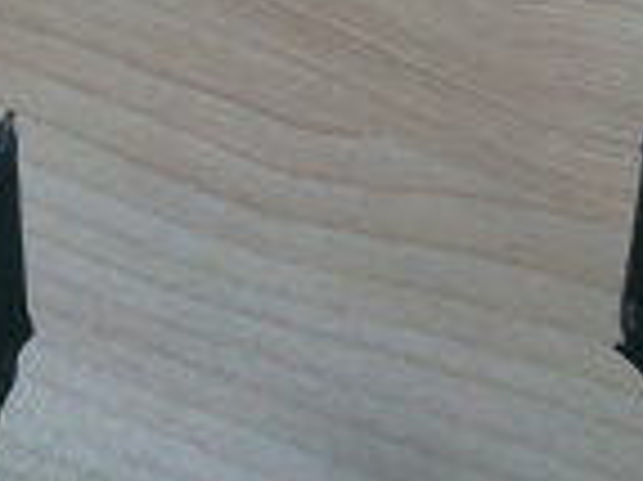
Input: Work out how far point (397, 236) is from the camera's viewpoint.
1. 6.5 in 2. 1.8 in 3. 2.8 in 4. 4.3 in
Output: 1. 6.5 in
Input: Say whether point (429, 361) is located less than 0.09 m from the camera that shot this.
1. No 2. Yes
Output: 1. No
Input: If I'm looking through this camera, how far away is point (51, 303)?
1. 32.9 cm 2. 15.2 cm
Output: 2. 15.2 cm
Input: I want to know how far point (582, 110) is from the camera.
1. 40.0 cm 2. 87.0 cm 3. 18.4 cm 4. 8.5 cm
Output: 3. 18.4 cm
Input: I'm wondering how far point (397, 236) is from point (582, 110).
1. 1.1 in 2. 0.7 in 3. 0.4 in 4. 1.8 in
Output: 4. 1.8 in
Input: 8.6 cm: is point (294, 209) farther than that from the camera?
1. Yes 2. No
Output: 1. Yes
